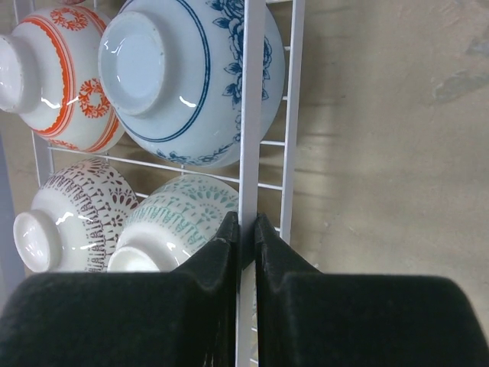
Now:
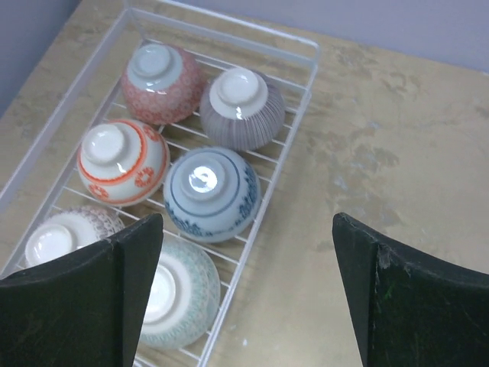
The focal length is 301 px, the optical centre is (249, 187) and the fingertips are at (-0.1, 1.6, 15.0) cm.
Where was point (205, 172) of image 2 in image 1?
[134, 51]
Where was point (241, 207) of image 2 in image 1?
[233, 89]
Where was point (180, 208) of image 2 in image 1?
[139, 136]
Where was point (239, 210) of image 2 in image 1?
[231, 97]
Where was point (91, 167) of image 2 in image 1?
[24, 118]
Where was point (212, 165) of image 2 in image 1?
[138, 29]
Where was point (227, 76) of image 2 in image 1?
out of view
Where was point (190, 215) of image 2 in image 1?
[159, 143]
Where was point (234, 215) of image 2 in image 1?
[224, 110]
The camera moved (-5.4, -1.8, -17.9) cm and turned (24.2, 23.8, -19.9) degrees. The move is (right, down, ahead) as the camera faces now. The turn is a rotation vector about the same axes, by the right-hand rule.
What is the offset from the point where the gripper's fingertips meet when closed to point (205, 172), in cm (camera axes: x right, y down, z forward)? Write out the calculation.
Match in image 1: (134, 51)
Lens distortion: small
Corrected for the turn = (134, 51) rotated by (-24.2, -23.8, 19.9) degrees = (28, 115)
Disparity in x = 28 - 205 = -177 px
Pixels from centre = 28 - 249 = -221 px
Depth = (focal length * move right - pixels from centre * move ahead) / disparity = (301 * (-5.4) - (-221) * (-17.9)) / (-177) = (-1625.4 - 3955.9) / (-177) = -5581.3 / (-177) = 31.5 cm
Right of the camera = (x - centre x) * depth / focal length = (205 - 249) * 31.5 / 301 = -4.6 cm
Down from the camera = (y - centre y) * depth / focal length = (172 - 187) * 31.5 / 301 = -1.6 cm
Offset = (right, down, depth) - fingertips = (-4.6, -1.6, 31.5) - (-0.1, 1.6, 15.0) = (-4.5, -3.2, 16.5) cm
Would the fingertips close on that exact spot? no
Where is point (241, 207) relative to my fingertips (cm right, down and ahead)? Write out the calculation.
Match in image 1: (233, 89)
Lens distortion: small
Corrected for the turn = (233, 89) rotated by (-24.2, -23.8, 19.9) degrees = (117, 193)
Disparity in x = 117 - 241 = -124 px
Pixels from centre = 117 - 249 = -132 px
Depth = (focal length * move right - pixels from centre * move ahead) / disparity = (301 * (-5.4) - (-132) * (-17.9)) / (-124) = (-1625.4 - 2362.8) / (-124) = -3988.2 / (-124) = 32.2 cm
Right of the camera = (x - centre x) * depth / focal length = (241 - 249) * 32.2 / 301 = -0.9 cm
Down from the camera = (y - centre y) * depth / focal length = (207 - 187) * 32.2 / 301 = 2.1 cm
Offset = (right, down, depth) - fingertips = (-0.9, 2.1, 32.2) - (-0.1, 1.6, 15.0) = (-0.8, 0.5, 17.2) cm
Would the fingertips close on that exact spot? no
